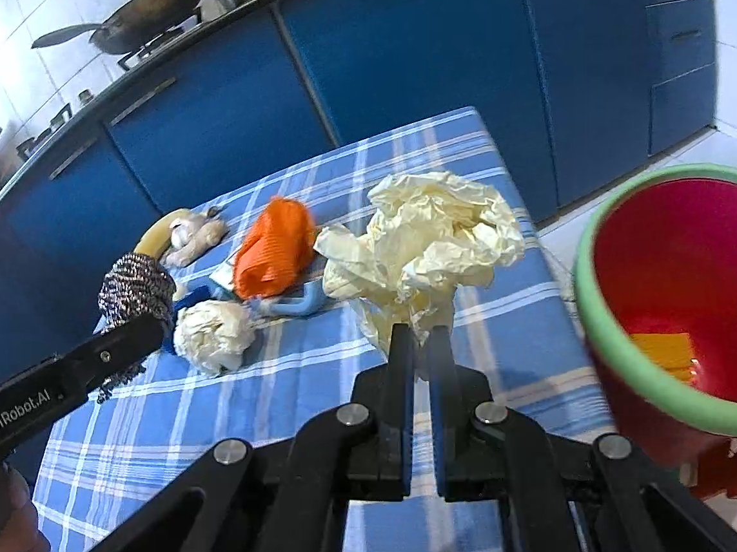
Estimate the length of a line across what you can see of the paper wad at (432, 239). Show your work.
Physical span ≈ 5.8 cm
Edge pixels: (352, 305), (494, 189)
Span in the image = √((494 − 352)² + (305 − 189)²) = 183 px
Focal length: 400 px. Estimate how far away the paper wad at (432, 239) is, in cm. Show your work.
Depth = focal length × physical span / span in the image = 400 × 5.8 / 183 = 12.7 cm
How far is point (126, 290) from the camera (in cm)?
16.1
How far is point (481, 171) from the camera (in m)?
0.37
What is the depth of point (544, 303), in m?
0.24
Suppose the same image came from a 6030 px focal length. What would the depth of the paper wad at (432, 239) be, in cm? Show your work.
Depth = focal length × physical span / span in the image = 6030 × 5.8 / 183 = 191.1 cm
